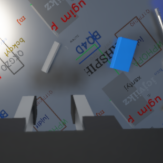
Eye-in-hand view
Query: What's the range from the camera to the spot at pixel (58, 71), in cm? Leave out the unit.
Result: 26.7
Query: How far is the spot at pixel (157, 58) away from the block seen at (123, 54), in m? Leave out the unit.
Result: 0.054
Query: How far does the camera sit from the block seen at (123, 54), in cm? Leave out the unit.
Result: 26.0
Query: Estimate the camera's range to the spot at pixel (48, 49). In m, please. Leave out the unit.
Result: 0.261
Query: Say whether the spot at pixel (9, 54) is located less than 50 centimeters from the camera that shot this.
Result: Yes
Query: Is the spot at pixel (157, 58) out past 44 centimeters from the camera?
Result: No
